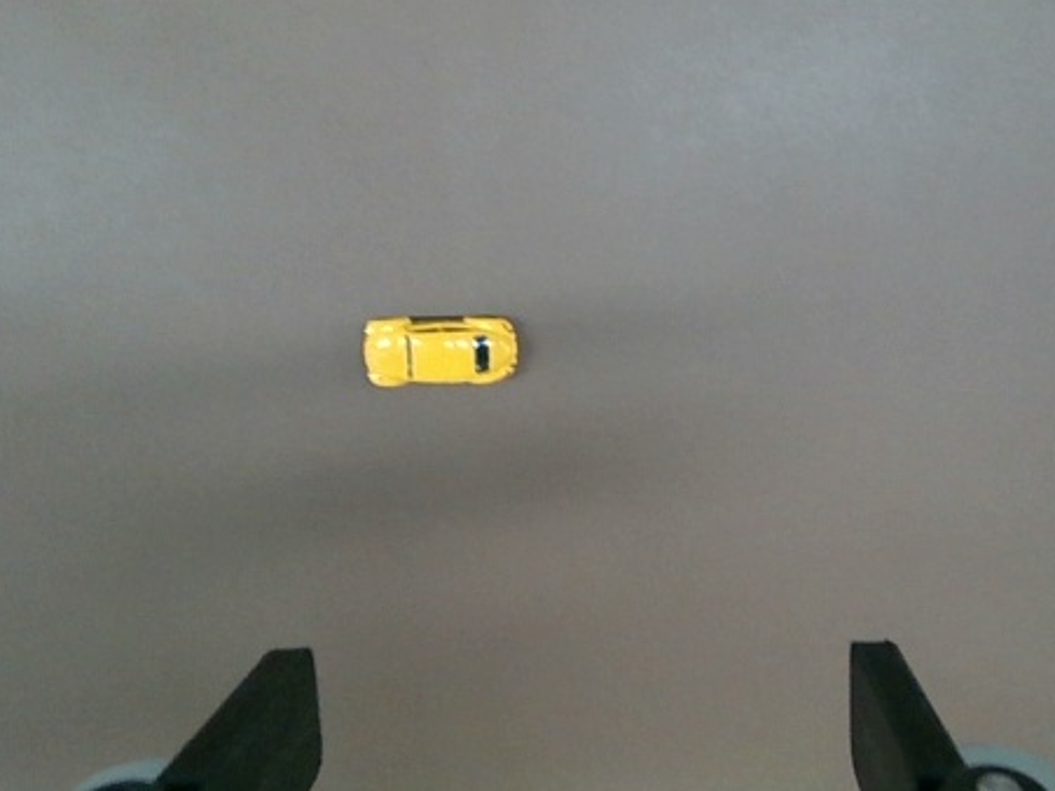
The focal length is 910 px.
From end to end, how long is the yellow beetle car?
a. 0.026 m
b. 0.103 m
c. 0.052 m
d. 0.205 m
b. 0.103 m
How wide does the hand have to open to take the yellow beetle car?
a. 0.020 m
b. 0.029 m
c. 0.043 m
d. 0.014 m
c. 0.043 m
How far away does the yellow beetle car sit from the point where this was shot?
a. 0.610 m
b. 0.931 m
a. 0.610 m
